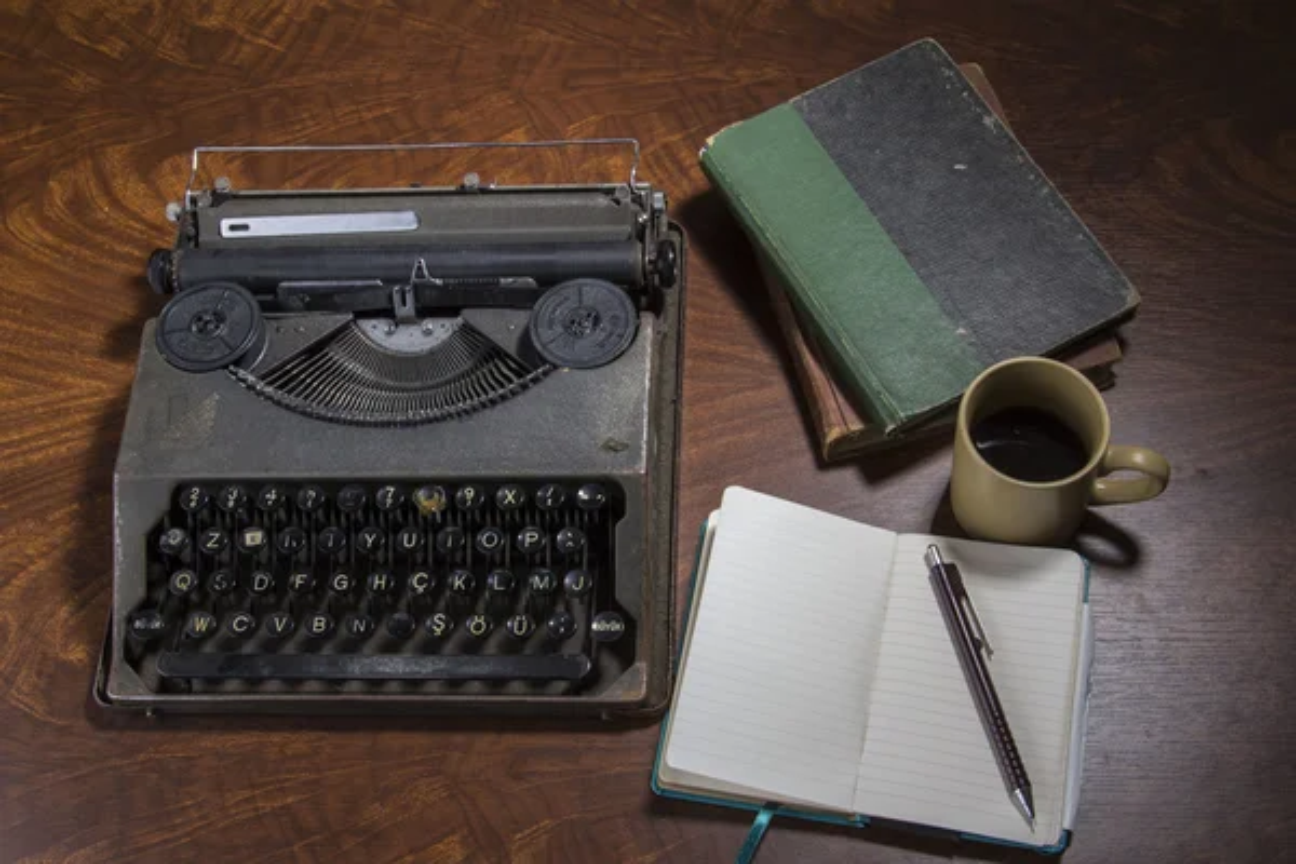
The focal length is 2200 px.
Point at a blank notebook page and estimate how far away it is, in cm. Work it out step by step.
Location: (783, 653)
Edge pixels: (765, 795), (800, 506)
Span in pixels = √((800 − 765)² + (795 − 506)²) = 291 px
Actual span ≈ 13.9 cm
Depth = focal length × actual span / span in pixels = 2200 × 13.9 / 291 = 105.1 cm
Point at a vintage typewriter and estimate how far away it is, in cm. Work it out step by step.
Location: (402, 450)
Edge pixels: (96, 683), (683, 264)
Span in pixels = √((683 − 96)² + (683 − 264)²) = 721 px
Actual span ≈ 35.3 cm
Depth = focal length × actual span / span in pixels = 2200 × 35.3 / 721 = 107.7 cm
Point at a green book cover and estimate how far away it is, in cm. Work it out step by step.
Location: (914, 234)
Edge pixels: (754, 117), (1074, 342)
Span in pixels = √((1074 − 754)² + (342 − 117)²) = 391 px
Actual span ≈ 20.0 cm
Depth = focal length × actual span / span in pixels = 2200 × 20.0 / 391 = 112.5 cm
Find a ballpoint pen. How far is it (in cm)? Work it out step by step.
Location: (979, 677)
Edge pixels: (934, 547), (1033, 830)
Span in pixels = √((1033 − 934)² + (830 − 547)²) = 300 px
Actual span ≈ 14.1 cm
Depth = focal length × actual span / span in pixels = 2200 × 14.1 / 300 = 103.4 cm
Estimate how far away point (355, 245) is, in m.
1.115
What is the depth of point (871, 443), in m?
1.120
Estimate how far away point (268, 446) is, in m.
1.076
